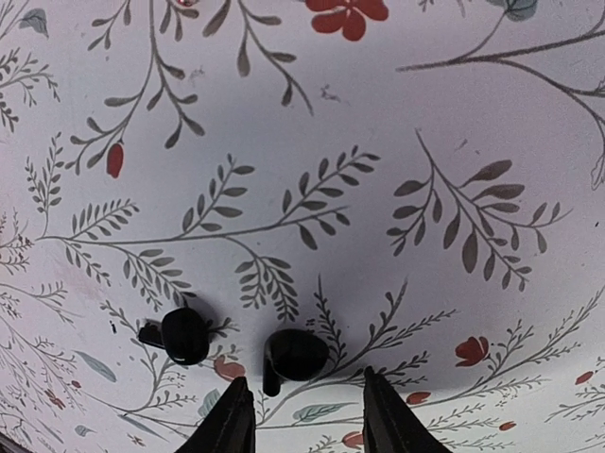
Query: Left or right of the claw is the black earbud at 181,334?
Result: Left.
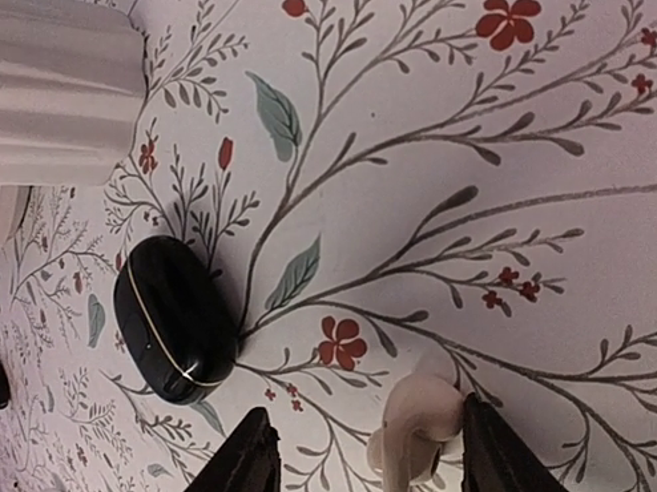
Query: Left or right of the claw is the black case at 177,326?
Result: Left.
